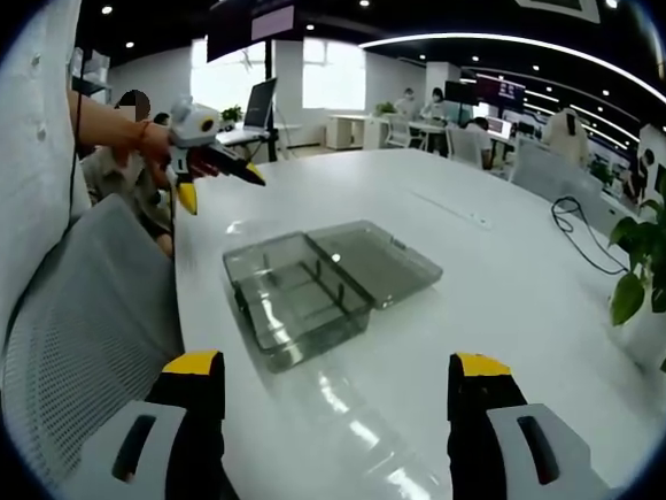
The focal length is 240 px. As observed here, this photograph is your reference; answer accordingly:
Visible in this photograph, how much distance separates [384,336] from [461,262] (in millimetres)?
199

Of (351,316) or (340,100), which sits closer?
(351,316)

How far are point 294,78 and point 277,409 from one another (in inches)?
218.95

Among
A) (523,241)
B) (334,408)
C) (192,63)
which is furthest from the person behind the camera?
(192,63)

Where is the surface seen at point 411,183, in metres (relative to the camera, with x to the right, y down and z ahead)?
(0.234, -0.199, 0.681)

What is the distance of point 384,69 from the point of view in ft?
15.822

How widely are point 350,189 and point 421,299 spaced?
1.317 feet

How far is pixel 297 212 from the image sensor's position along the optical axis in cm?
49.6

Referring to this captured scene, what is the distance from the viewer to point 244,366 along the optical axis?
20.8 centimetres

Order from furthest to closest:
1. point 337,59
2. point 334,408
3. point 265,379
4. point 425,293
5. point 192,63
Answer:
point 337,59 → point 192,63 → point 425,293 → point 265,379 → point 334,408

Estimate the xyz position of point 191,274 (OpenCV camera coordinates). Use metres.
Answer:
(-0.214, 0.037, 0.322)

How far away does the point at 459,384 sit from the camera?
82 mm

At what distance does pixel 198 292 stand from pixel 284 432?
21.6 centimetres

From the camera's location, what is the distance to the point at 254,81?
3762mm

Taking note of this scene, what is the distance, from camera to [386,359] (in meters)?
0.220

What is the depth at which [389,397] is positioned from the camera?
0.605ft

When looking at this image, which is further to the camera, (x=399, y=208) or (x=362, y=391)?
(x=399, y=208)

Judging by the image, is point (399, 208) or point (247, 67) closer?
point (399, 208)

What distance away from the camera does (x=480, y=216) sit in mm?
503

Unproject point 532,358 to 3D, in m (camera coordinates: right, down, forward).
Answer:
(0.233, 0.128, 0.193)

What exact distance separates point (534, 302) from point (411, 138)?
11.561 feet

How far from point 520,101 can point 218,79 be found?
4.898m

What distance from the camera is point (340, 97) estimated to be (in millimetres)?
4810
